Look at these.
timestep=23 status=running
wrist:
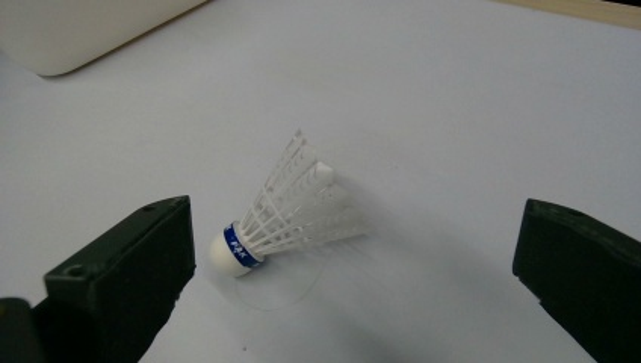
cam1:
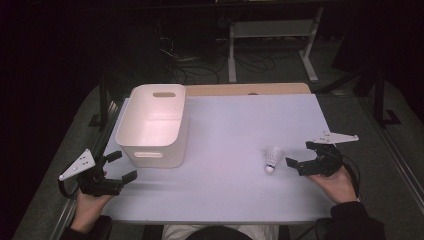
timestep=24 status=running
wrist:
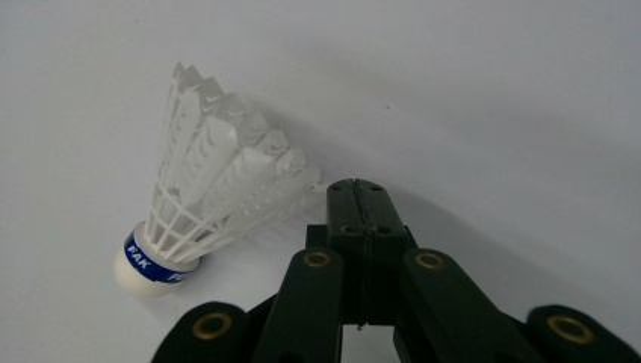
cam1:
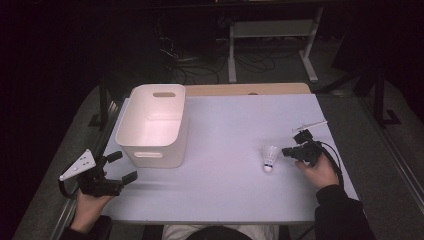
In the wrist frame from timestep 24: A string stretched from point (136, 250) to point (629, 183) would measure 170 mm.
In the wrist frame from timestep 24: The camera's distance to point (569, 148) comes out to 118 mm.
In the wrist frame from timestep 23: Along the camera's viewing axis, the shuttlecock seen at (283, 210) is 154 mm out.
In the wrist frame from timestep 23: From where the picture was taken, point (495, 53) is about 270 mm away.
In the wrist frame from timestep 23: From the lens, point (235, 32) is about 338 mm away.
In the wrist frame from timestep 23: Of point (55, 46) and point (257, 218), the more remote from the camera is point (55, 46).
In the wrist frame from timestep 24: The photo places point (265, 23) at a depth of 167 mm.
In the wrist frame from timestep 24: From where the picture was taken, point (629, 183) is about 110 mm away.
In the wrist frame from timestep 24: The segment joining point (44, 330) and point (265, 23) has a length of 168 mm.
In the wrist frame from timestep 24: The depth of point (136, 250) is 114 mm.
